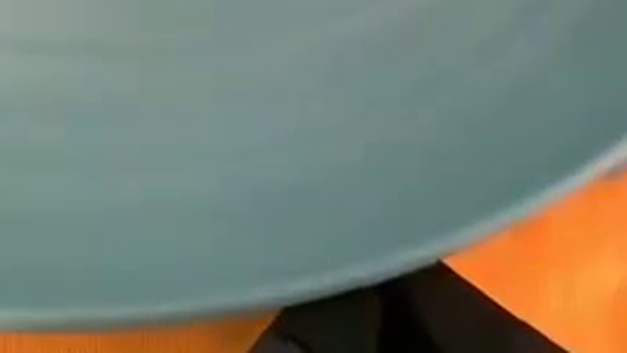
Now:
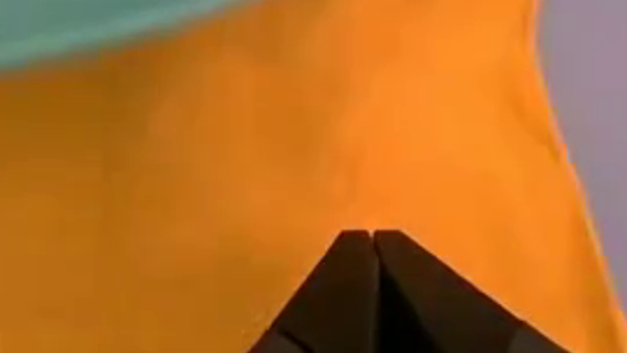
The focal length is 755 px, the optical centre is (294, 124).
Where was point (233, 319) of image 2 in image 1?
hidden
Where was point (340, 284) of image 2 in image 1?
on the gripper
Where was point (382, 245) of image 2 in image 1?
on the gripper
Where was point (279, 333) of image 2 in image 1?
on the gripper
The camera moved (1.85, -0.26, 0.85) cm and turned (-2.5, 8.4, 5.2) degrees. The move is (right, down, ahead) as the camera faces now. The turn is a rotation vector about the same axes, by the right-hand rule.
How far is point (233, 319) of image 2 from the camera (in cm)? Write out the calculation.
Match in image 1: hidden, so can't triangulate
Estimated depth ≈ 11.2 cm
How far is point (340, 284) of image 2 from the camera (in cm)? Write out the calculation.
Match in image 1: it moves with the camera, so can't triangulate
Estimated depth ≈ 8.6 cm
